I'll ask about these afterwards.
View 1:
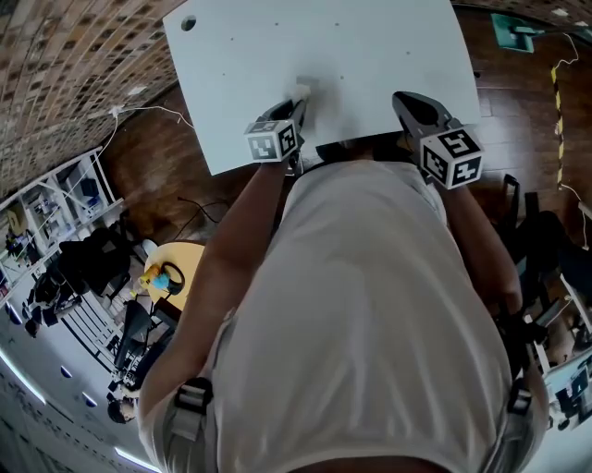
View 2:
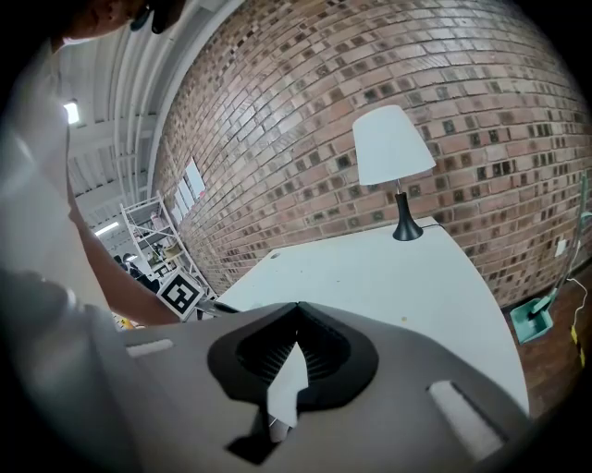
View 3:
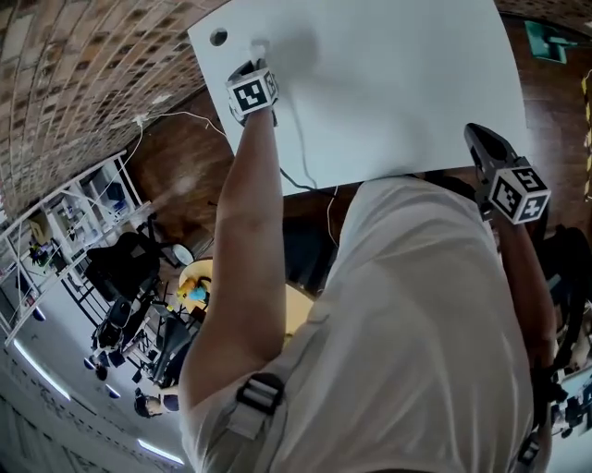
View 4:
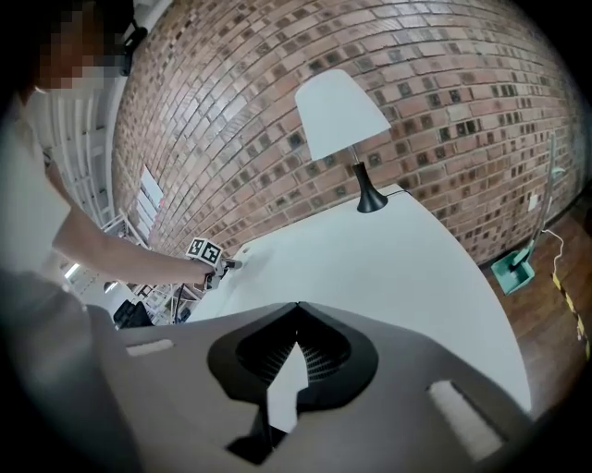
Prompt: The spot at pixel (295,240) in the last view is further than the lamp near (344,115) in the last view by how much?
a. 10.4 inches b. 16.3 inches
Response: a

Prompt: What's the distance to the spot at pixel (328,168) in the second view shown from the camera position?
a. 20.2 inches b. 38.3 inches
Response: a

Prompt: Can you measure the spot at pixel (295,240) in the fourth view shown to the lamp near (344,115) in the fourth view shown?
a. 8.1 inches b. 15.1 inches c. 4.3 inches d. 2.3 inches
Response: b

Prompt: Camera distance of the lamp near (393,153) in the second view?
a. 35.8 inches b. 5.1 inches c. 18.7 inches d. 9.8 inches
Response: d

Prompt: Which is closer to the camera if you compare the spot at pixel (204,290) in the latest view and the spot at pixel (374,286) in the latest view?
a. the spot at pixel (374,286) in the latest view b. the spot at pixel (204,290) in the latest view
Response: a

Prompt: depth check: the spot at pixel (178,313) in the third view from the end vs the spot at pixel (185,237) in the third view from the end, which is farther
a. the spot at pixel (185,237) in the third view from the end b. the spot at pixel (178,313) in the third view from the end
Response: a

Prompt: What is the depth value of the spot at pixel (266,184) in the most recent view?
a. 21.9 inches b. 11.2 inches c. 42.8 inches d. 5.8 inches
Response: a

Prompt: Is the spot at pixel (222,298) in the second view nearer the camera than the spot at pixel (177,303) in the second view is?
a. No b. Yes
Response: a

